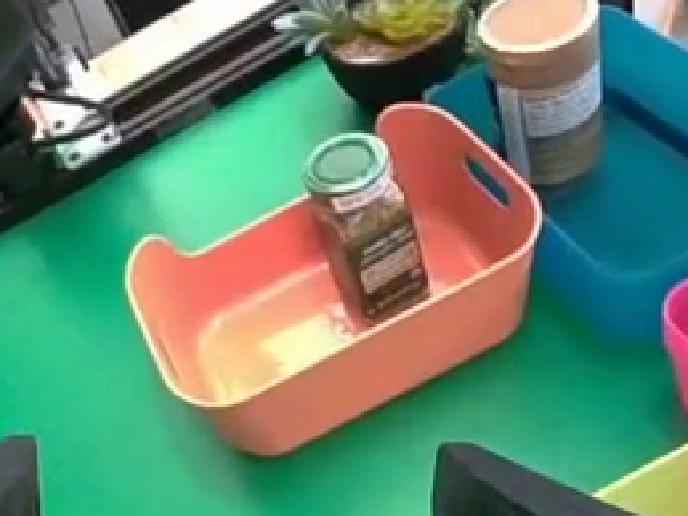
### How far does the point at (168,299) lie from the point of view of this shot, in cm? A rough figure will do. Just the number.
52

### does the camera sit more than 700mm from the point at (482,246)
No

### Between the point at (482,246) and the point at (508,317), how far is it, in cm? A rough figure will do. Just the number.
6

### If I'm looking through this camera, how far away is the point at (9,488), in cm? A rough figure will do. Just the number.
8

